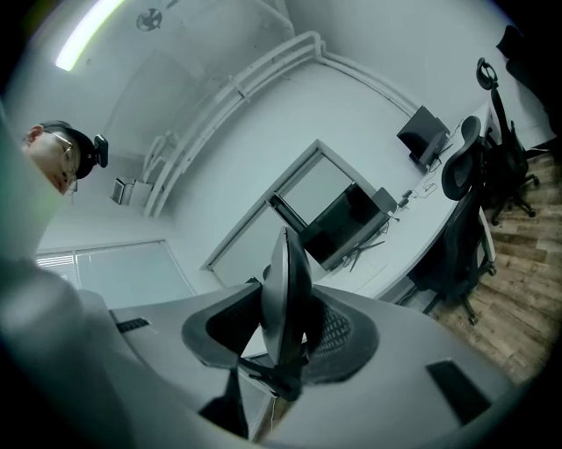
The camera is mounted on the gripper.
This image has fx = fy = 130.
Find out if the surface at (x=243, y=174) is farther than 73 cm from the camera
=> Yes
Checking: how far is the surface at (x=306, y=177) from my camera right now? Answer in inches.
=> 54.7
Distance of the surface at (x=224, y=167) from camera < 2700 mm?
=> Yes
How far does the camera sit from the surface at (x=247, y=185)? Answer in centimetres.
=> 137.5
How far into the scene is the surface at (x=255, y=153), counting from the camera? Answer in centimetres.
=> 134.7
